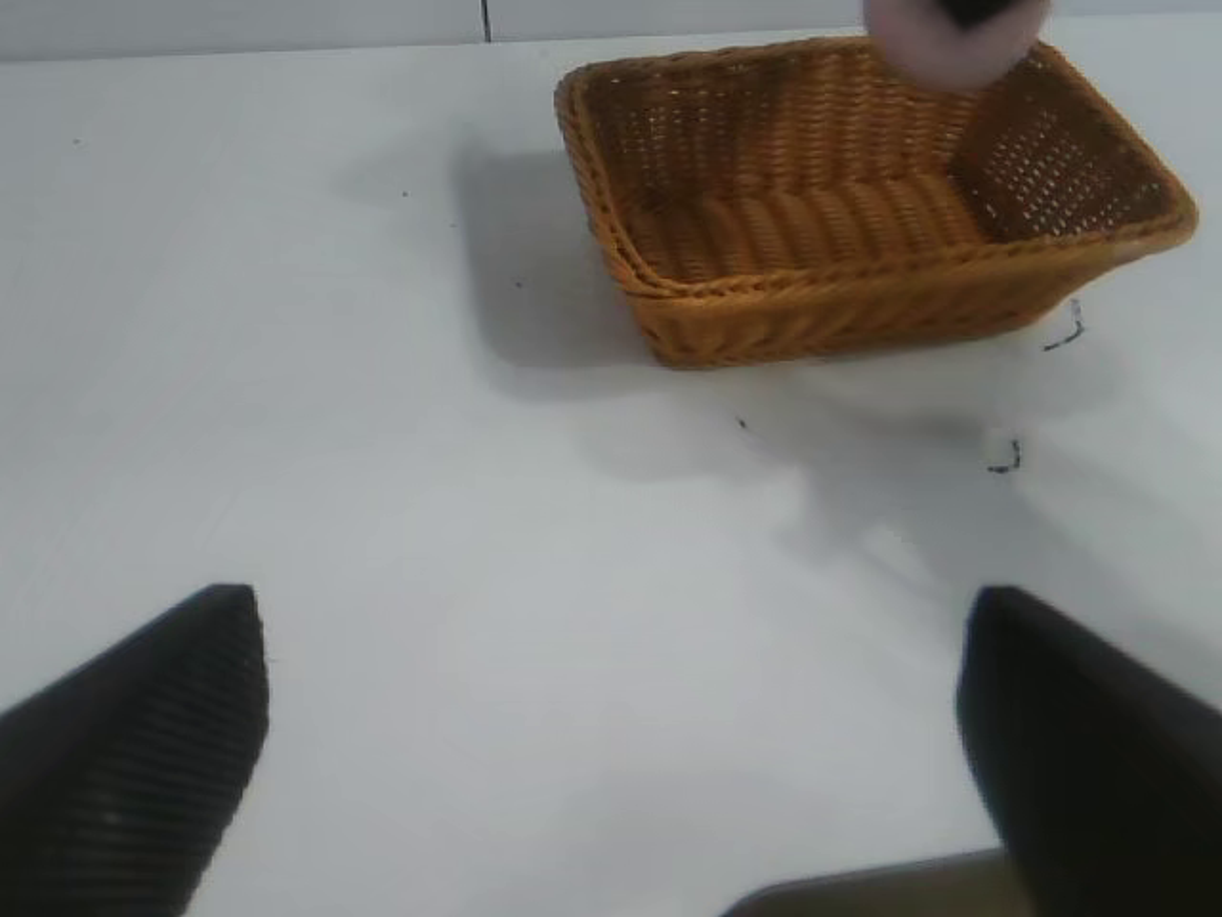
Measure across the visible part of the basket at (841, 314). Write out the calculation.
Actual size ≈ 15.9 cm
Edge pixels: (856, 37), (909, 346)
Size in pixels = √((909 − 856)² + (346 − 37)²) = 314 px
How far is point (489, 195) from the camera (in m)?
0.536
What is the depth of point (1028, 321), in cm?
47.8
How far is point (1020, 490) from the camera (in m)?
0.428
